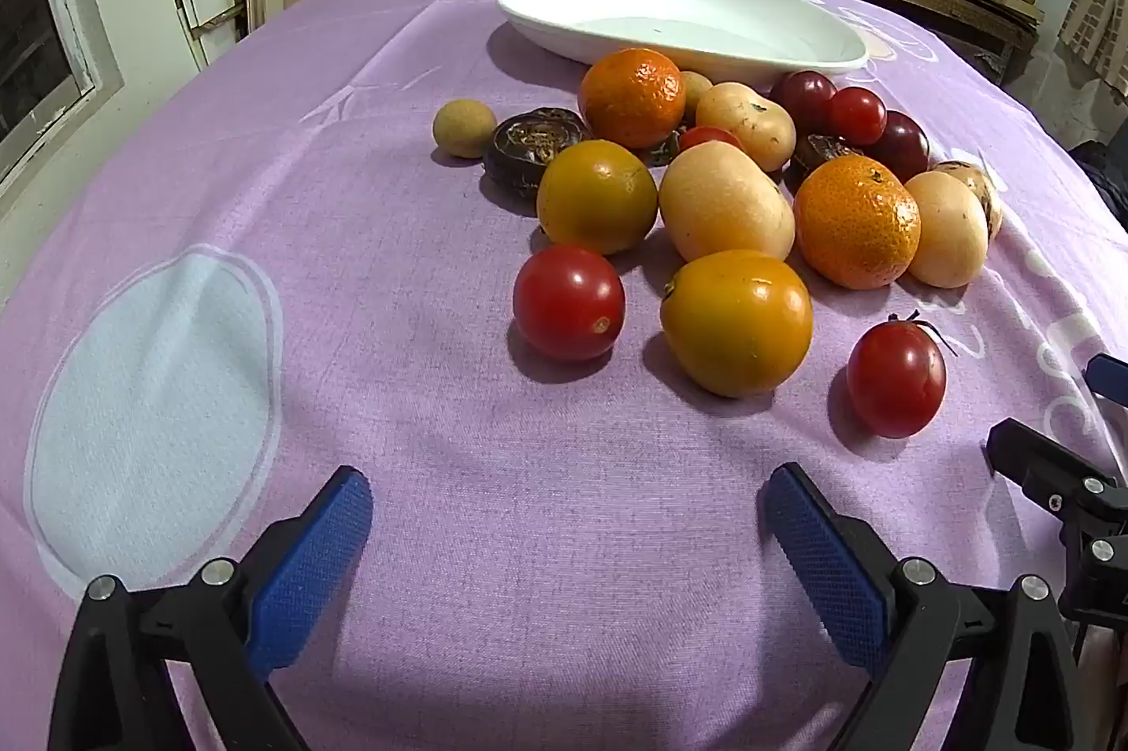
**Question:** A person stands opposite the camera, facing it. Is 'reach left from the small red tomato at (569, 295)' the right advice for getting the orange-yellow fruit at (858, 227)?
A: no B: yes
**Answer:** B

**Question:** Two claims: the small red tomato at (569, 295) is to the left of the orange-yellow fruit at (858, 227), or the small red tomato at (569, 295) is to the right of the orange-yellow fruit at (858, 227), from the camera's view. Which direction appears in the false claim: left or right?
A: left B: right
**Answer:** B

